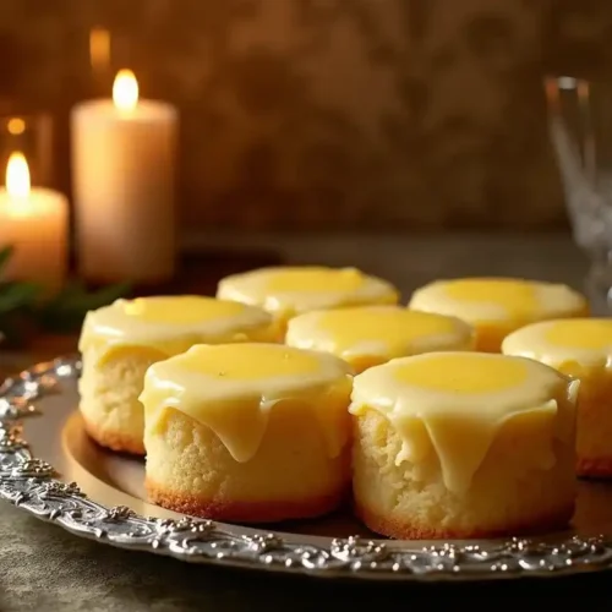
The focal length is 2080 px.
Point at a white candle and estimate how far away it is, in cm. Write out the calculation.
Pixel: (125, 186)
Endpoints: (123, 71), (127, 279)
Size in pixels = sqrt((127 - 123)^2 + (279 - 71)^2) = 208 px
Real size: about 11.6 cm
Depth = focal length * real size / size in pixels = 2080 * 11.6 / 208 = 116.0 cm
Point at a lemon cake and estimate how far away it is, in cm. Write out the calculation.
Pixel: (463, 446)
Endpoints: (355, 446), (573, 446)
Size in pixels = 573 - 355 = 218 px
Real size: about 8.1 cm
Depth = focal length * real size / size in pixels = 2080 * 8.1 / 218 = 77.3 cm
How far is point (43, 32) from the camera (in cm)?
124.1
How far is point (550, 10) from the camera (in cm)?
121.8
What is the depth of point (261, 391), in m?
0.78
